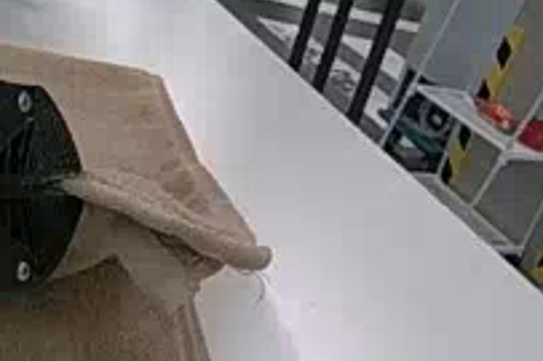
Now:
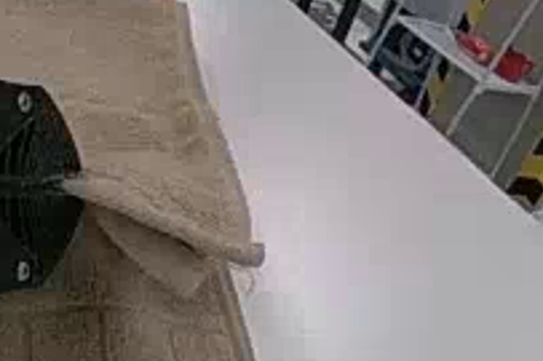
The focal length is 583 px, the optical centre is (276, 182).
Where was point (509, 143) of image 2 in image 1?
[537, 213]
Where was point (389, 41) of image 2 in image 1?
[408, 109]
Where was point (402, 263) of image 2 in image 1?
out of view
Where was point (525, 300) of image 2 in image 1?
out of view
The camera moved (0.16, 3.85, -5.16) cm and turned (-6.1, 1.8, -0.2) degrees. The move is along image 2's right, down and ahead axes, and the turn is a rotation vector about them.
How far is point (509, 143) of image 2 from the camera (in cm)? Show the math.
Match in image 1: (537, 213)
Lens distortion: small
Without the rotation = (537, 213) rotated by (6.1, -1.8, 0.2) degrees = (515, 152)
Disparity in y = 152 - 143 = 9 px, too small to triangulate
Depth by eye: about 224.7 cm
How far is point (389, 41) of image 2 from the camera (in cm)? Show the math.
Match in image 1: (408, 109)
Lens distortion: small
Without the rotation = (408, 109) rotated by (6.1, -1.8, 0.2) degrees = (392, 46)
Disparity in y = 46 - 41 = 5 px, too small to triangulate
Depth by eye: about 289.3 cm
